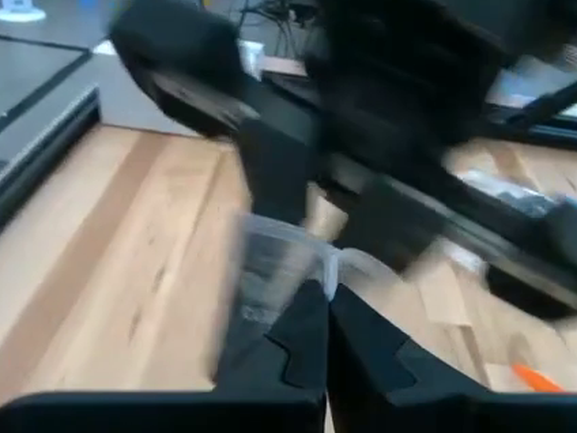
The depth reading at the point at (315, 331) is 76 mm.
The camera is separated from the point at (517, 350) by 307 mm.
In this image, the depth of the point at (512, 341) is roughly 314 mm.
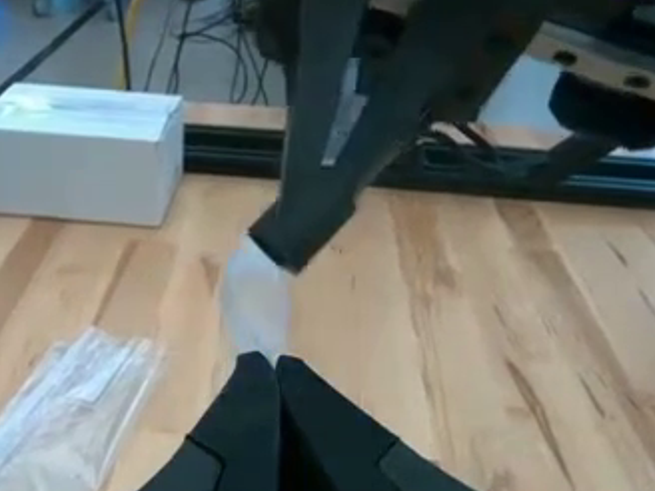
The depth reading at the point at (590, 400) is 426 mm.
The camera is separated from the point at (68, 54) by 3184 mm.
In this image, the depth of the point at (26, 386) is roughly 364 mm.
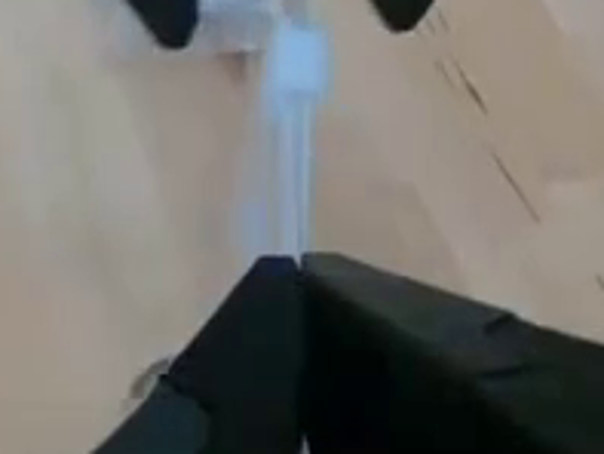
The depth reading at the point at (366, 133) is 360 mm.
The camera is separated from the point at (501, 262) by 336 mm.
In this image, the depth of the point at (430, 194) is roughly 348 mm.
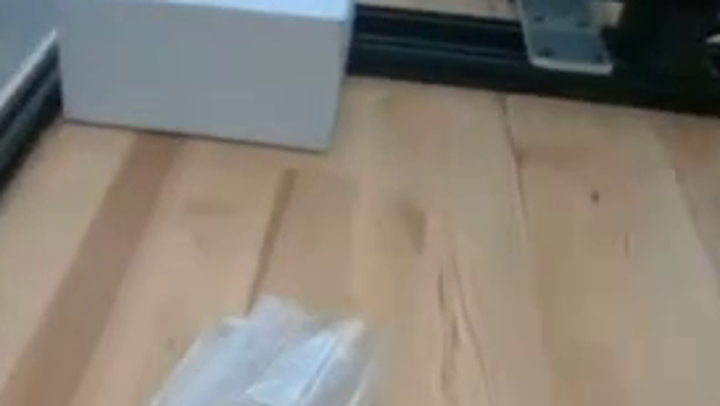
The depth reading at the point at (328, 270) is 413 mm.
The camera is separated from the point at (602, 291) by 426 mm.
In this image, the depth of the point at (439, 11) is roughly 646 mm.
